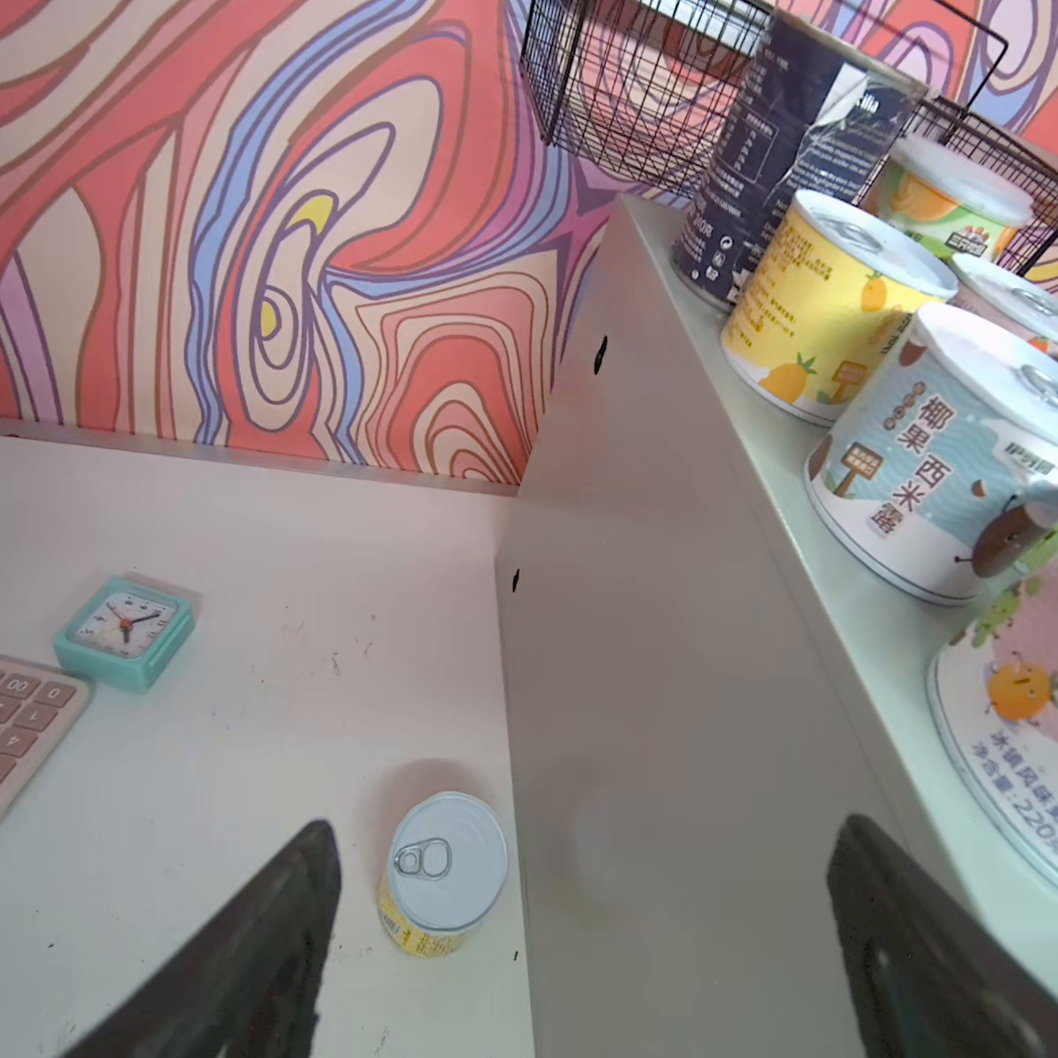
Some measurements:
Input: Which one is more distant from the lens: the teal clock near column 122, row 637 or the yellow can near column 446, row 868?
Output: That's the teal clock.
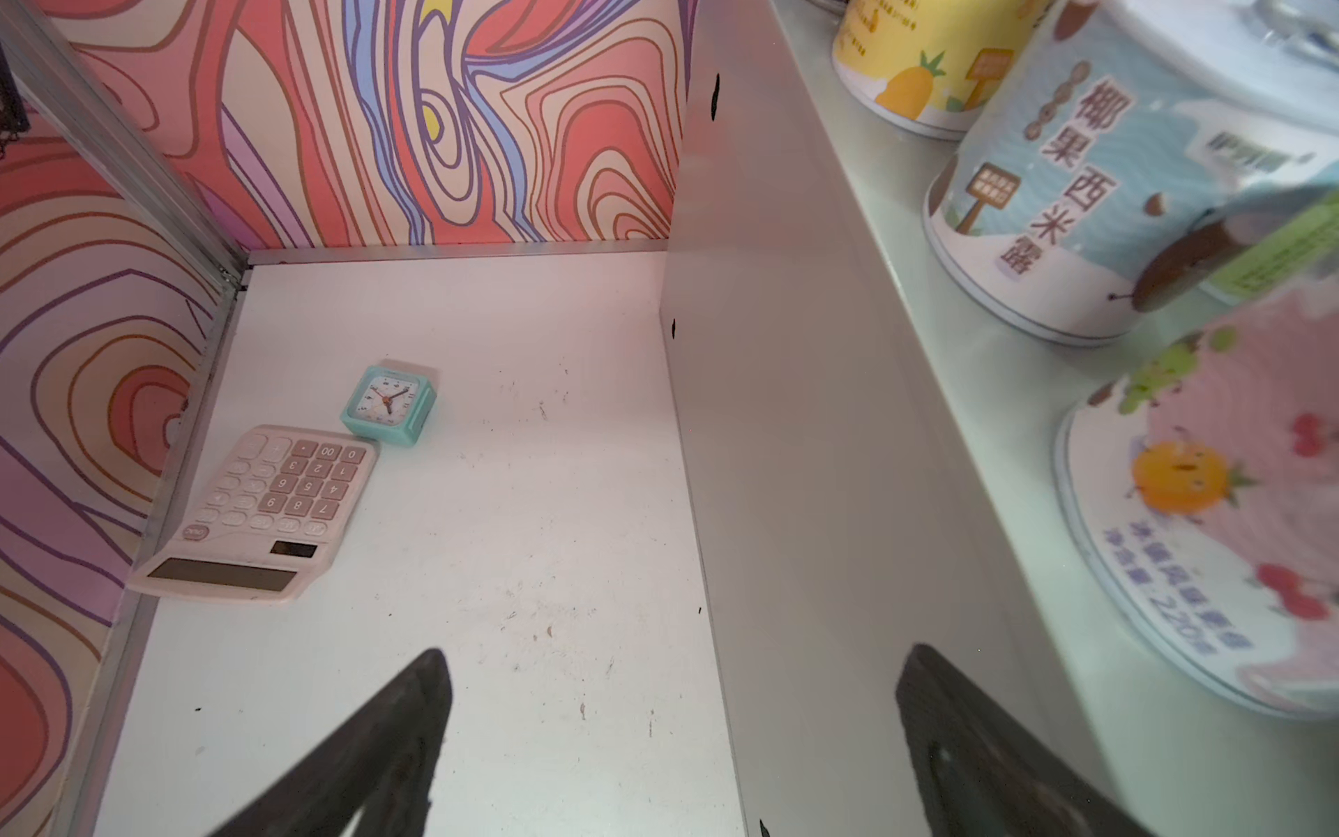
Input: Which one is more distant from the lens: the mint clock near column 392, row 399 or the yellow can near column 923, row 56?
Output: That's the mint clock.
